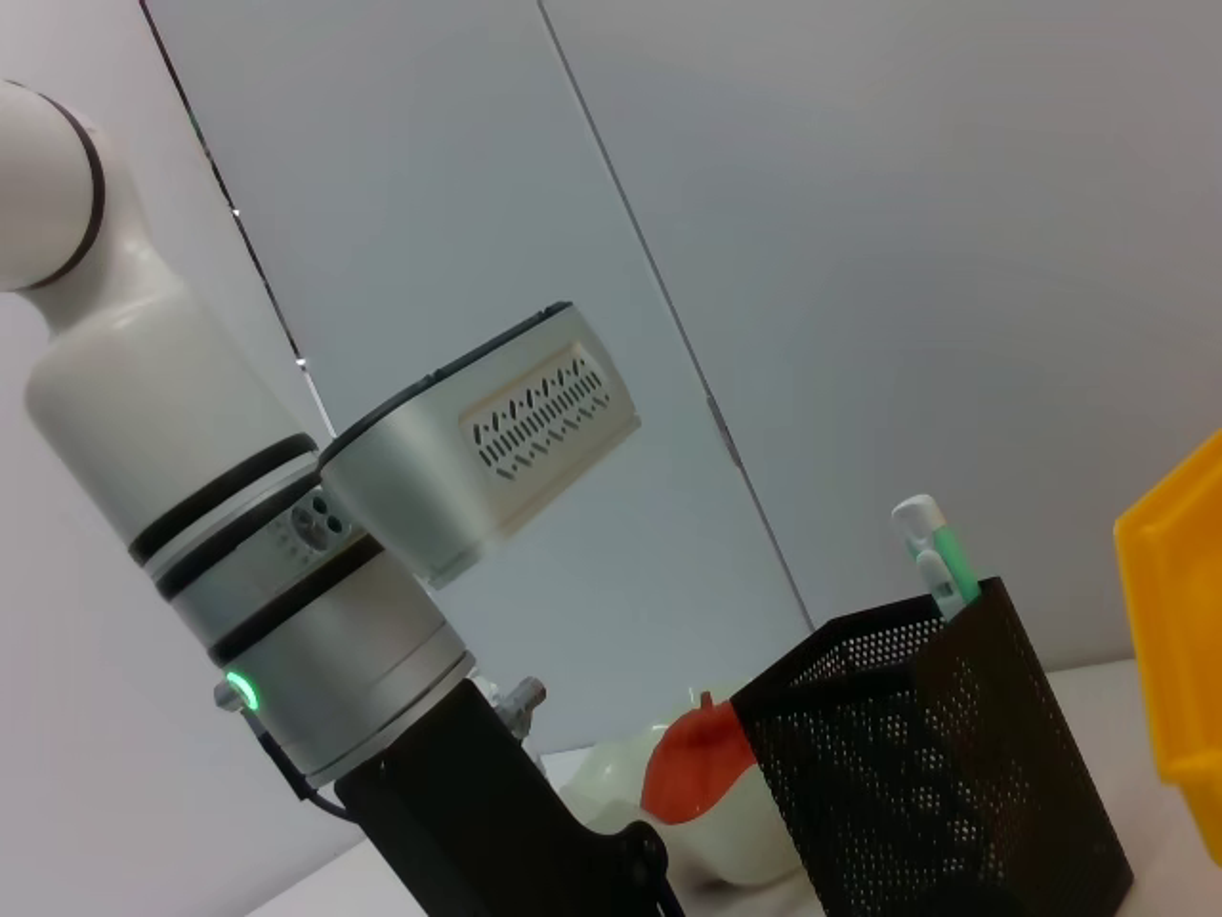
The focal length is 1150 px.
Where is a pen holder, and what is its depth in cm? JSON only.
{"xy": [919, 767], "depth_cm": 35.0}
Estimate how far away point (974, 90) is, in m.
0.57
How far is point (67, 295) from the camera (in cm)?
37.8
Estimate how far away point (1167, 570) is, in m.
0.34
